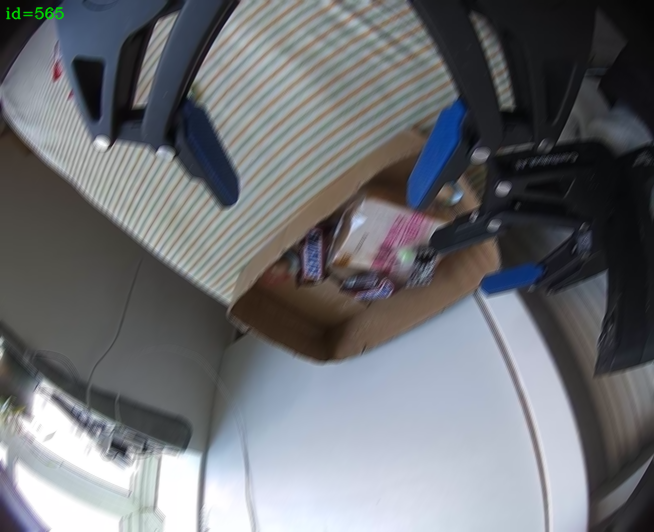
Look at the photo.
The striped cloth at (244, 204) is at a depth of 23.4 centimeters.
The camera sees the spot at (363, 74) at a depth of 15.4 centimeters.
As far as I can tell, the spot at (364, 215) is 20.2 centimeters from the camera.
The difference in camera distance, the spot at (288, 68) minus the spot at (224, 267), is -13.8 centimeters.
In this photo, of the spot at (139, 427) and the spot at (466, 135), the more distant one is the spot at (139, 427).
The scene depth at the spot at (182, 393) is 47.6 centimeters.
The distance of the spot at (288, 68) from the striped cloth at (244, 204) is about 13.6 centimeters.
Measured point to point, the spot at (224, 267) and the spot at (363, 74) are 25.3 centimeters apart.
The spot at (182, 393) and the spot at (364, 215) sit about 56.6 centimeters from each other.
